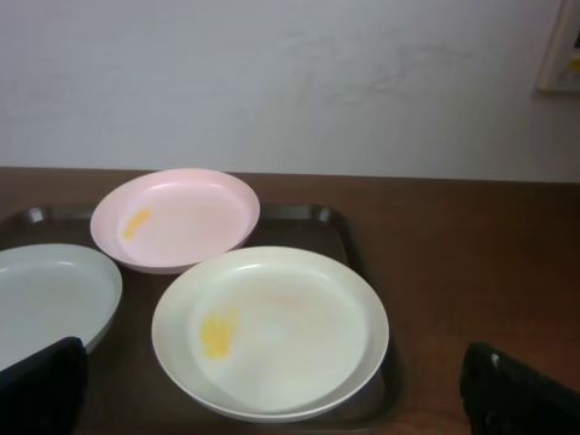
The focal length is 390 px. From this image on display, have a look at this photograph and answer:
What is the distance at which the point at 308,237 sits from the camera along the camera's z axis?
1.515 feet

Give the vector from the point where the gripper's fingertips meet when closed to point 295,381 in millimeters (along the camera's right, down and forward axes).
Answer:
(8, 84, 189)

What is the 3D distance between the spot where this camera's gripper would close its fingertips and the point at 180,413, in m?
0.205

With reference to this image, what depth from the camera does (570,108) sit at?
1.909 feet

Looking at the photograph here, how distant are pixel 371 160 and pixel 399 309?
316 mm

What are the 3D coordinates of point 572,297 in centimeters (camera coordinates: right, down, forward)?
(27.1, 7.7, 38.7)

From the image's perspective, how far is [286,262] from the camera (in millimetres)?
386

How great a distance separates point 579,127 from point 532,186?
0.104m

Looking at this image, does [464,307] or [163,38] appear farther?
[163,38]

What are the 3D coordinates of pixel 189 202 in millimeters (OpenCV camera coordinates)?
(-128, -19, 491)

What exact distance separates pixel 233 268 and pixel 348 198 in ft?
0.784

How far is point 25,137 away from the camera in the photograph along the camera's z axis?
59.9cm

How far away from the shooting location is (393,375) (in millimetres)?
297

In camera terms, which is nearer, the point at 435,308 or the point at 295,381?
the point at 295,381

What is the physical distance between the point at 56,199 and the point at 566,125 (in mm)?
743

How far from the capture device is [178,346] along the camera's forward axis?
0.298 m

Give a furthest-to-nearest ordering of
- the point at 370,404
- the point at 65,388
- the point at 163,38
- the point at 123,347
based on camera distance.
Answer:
the point at 163,38 > the point at 123,347 > the point at 370,404 > the point at 65,388

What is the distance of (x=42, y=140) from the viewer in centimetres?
60.2

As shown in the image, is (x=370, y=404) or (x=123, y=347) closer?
(x=370, y=404)

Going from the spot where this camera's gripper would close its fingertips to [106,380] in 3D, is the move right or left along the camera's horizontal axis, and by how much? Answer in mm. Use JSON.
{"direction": "left", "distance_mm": 130}

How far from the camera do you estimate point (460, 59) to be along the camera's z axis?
550 mm

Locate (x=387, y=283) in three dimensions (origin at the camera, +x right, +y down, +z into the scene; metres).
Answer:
(0.096, 0.065, 0.393)

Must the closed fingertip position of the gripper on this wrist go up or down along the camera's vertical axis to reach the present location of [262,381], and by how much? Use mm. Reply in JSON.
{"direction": "down", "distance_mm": 84}

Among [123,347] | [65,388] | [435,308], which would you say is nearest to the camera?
[65,388]

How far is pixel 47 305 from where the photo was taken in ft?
1.129

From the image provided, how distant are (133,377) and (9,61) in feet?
1.713

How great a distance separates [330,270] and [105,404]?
0.214m
